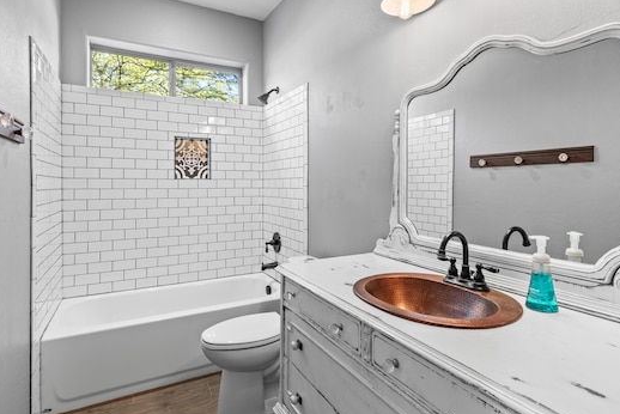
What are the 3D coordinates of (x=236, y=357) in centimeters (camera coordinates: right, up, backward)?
(-38, -79, -195)

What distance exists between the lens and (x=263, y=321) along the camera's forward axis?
225 cm

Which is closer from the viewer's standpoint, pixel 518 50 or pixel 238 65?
pixel 518 50

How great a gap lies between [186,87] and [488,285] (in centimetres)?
310

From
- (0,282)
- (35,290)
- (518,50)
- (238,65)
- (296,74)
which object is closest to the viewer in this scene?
(518,50)

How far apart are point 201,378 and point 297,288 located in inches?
58.9

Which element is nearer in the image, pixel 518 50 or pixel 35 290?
pixel 518 50

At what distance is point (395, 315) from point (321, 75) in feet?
6.16

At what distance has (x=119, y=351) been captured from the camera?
7.69 ft

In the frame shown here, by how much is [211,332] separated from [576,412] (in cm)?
188

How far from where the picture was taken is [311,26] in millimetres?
2548

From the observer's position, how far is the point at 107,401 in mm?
2328

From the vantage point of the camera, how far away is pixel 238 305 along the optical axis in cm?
264

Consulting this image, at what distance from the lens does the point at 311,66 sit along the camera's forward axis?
2564 millimetres

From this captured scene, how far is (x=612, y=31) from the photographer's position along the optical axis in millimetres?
959

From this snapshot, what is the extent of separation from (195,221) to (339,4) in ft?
7.04

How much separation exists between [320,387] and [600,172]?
118cm

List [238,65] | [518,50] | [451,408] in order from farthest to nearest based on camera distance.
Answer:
[238,65] > [518,50] > [451,408]

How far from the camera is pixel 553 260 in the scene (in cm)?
111

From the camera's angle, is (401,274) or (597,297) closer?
(597,297)

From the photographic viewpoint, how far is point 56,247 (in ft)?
8.64

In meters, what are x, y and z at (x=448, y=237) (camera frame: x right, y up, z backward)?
(0.50, -0.11, -1.27)

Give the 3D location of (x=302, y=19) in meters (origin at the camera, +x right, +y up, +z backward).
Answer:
(-0.06, 1.43, -2.69)
